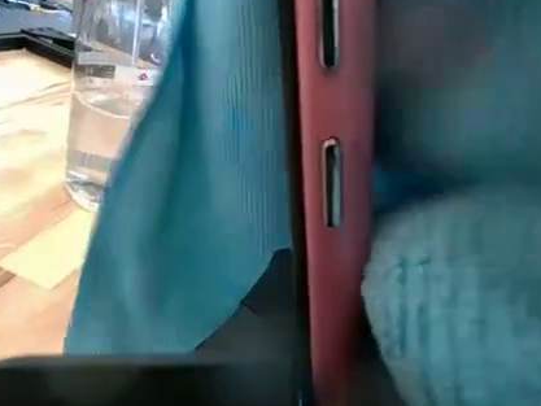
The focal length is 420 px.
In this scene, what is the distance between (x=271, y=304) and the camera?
75 mm

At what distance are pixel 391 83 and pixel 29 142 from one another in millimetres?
459

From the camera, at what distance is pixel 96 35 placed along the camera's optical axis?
315 millimetres

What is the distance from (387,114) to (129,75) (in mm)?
294

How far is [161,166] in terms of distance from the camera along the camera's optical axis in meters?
0.116

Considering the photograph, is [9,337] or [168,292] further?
[9,337]

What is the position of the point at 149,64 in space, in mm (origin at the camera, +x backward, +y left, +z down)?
(-325, 93, -107)

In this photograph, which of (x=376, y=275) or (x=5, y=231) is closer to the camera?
(x=376, y=275)

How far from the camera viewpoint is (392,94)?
0.072m

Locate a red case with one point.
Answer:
[315, 158]

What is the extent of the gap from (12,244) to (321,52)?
32.2cm

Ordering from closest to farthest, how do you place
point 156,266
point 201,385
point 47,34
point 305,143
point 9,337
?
point 201,385
point 305,143
point 156,266
point 9,337
point 47,34

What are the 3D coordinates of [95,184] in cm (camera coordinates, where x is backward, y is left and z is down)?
(-36.1, 14.9, -1.6)

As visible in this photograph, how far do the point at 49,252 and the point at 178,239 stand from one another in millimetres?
240

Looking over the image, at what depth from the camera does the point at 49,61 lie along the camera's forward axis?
660 millimetres

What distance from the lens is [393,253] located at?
0.212 ft

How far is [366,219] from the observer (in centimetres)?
6.6

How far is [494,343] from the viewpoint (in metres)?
0.052
